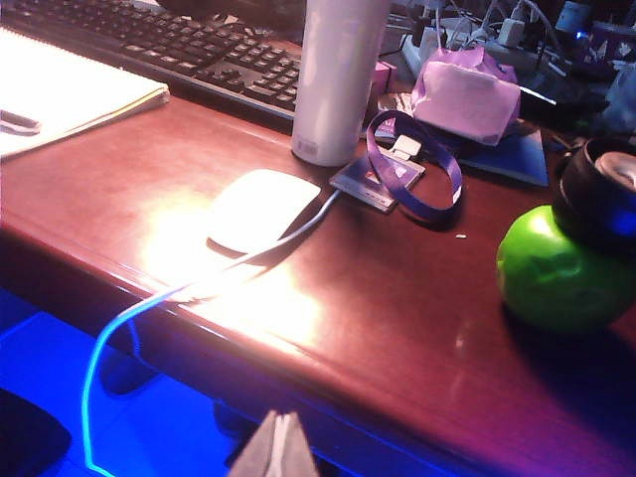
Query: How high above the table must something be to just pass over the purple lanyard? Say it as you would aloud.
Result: Nineteen millimetres.
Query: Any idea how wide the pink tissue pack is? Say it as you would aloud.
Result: One hundred eight millimetres.
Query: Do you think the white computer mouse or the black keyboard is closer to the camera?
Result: The white computer mouse.
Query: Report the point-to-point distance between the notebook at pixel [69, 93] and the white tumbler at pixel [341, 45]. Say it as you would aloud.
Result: Two hundred seventy-nine millimetres.
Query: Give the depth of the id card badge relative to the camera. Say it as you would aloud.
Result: Four hundred twelve millimetres.
